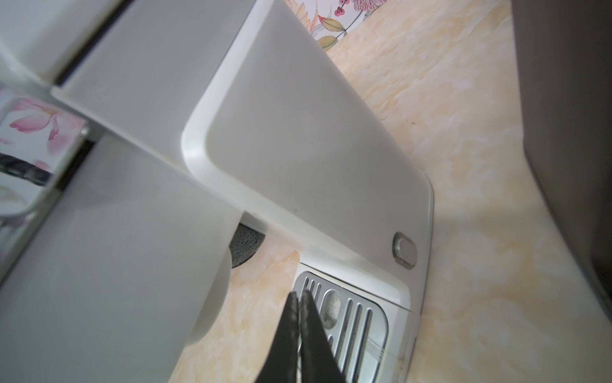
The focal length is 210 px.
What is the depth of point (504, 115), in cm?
18.0
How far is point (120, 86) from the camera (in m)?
0.067
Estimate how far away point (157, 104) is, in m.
0.073
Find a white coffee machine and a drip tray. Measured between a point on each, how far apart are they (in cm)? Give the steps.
White coffee machine: at (232, 132), depth ~ 7.8 cm
Drip tray: at (353, 319), depth ~ 16.8 cm
Difference across the image ~ 13.5 cm
Depth difference = 16.8 - 7.8 = 9.0 cm
Straight-line distance = sqrt(difference across the image**2 + depth difference**2) = sqrt(13.5**2 + 9.0**2) = 16.2 cm
